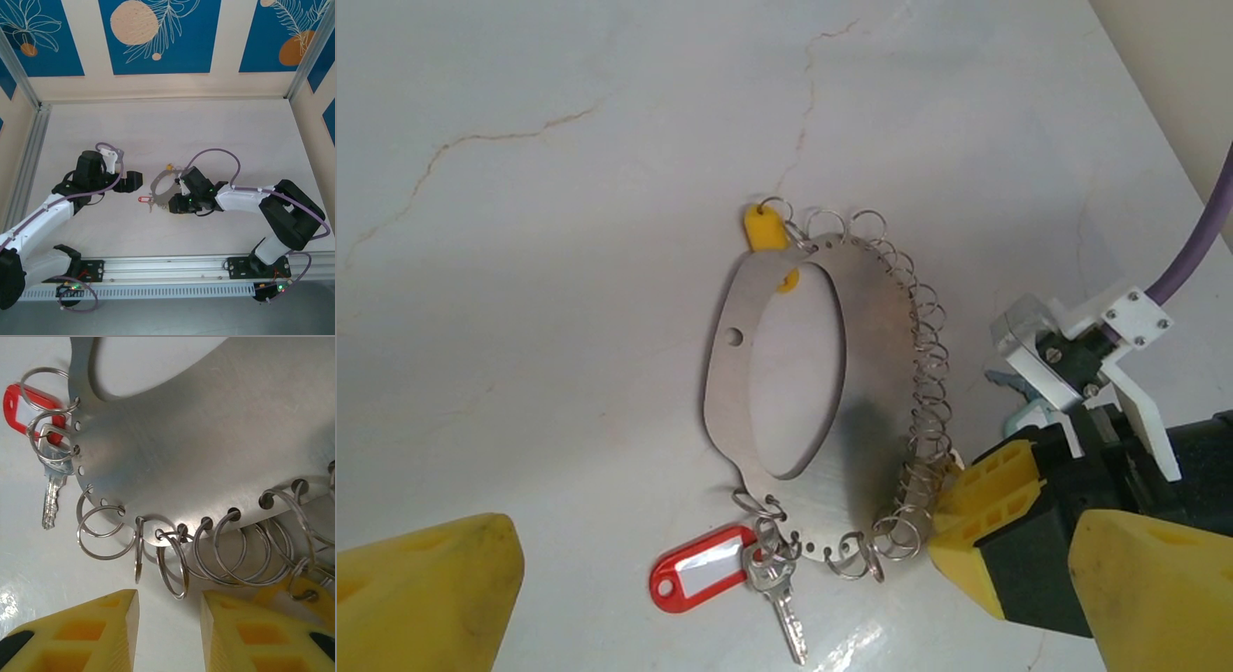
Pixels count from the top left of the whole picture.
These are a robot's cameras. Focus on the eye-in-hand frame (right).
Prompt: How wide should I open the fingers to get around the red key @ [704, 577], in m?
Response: Around 0.02 m across.

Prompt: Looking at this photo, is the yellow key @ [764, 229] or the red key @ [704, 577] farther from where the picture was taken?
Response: The yellow key, I'd say.

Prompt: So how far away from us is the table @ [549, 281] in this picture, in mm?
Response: Depth: 229 mm.

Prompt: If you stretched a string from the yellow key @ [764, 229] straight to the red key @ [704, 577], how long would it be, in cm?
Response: My estimate is 17 cm.

